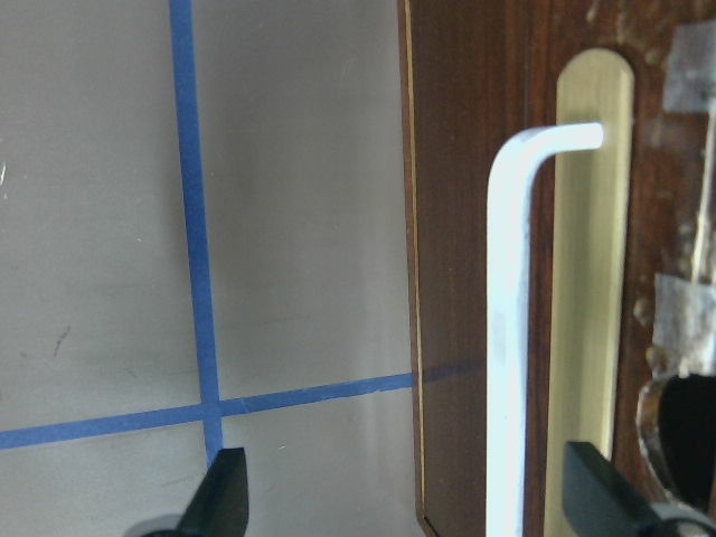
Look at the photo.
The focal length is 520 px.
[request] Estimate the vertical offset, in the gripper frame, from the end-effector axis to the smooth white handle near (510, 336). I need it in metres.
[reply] 0.037 up
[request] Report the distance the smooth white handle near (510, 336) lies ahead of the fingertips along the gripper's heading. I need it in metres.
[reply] 0.006
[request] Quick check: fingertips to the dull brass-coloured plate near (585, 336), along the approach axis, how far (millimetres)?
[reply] 16
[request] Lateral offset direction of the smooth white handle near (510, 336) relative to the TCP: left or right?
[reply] right
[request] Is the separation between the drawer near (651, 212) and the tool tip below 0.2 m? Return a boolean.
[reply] true
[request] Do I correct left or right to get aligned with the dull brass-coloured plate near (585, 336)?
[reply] right
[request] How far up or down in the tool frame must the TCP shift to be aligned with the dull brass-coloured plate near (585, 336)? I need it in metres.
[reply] 0.034 up
